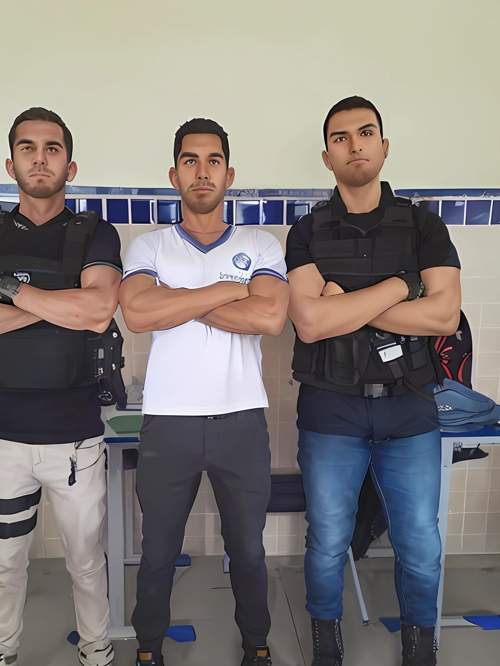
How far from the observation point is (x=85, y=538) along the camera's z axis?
1.82m

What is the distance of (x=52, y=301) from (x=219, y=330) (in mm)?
511

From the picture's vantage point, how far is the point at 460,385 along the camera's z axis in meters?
2.47

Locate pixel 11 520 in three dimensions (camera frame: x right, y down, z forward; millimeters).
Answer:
(-780, 612, 1784)

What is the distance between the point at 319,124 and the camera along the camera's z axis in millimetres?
2821

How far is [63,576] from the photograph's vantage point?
270 centimetres

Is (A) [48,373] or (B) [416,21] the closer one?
(A) [48,373]

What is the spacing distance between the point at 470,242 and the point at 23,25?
7.63ft

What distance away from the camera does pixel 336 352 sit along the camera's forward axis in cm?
193

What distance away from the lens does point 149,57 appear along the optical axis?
8.87ft

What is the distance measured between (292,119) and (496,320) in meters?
1.44

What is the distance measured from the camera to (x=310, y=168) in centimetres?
285

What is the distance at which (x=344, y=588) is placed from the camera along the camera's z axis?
271 cm

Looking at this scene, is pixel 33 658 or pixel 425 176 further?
pixel 425 176

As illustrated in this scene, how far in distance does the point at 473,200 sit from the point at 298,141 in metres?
0.91

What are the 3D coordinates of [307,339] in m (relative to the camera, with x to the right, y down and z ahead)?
(0.19, 0.02, 1.88)

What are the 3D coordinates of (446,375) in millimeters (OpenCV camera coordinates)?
(925, 206, 2758)

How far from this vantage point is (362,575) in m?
2.83

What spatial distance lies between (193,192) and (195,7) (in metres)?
1.36

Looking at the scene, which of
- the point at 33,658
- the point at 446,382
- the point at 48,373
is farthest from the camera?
the point at 446,382

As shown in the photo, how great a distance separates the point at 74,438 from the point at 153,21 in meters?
1.96

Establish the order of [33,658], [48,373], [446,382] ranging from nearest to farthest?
[48,373], [33,658], [446,382]

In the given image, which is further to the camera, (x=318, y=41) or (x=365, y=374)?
(x=318, y=41)
